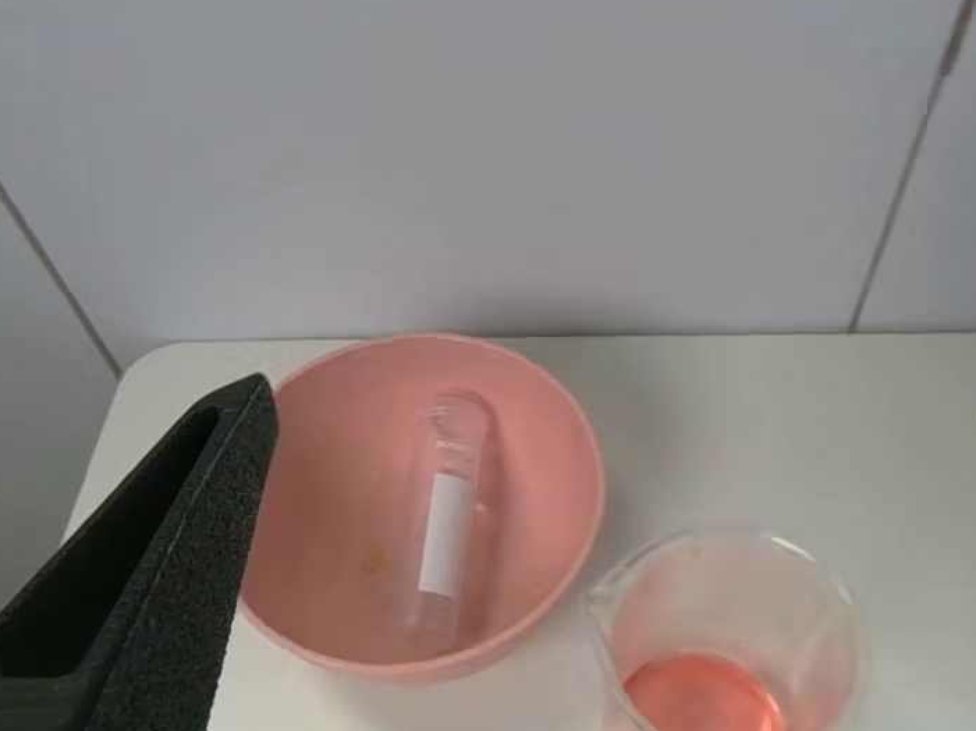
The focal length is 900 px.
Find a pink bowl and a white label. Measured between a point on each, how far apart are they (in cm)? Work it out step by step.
Pink bowl: pixel (351, 400), depth ≈ 39.2 cm
White label: pixel (450, 501), depth ≈ 36.9 cm
Difference across the image ≈ 6.3 cm
Depth difference = 39.2 - 36.9 = 2.3 cm
Distance = √(difference across the image² + depth difference²) = √(6.3² + 2.3²) = 6.7 cm
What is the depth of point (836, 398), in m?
0.454
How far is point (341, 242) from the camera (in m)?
0.424
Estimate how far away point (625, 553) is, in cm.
40.9
